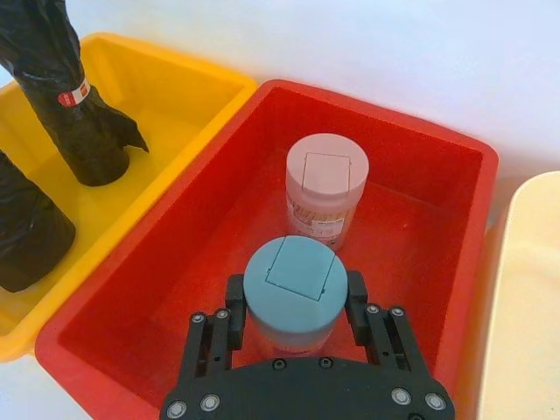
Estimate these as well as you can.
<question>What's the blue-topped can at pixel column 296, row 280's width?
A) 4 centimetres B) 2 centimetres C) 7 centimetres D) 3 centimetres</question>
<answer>A</answer>
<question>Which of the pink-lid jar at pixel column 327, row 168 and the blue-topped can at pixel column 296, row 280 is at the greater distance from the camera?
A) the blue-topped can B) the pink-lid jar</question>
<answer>B</answer>
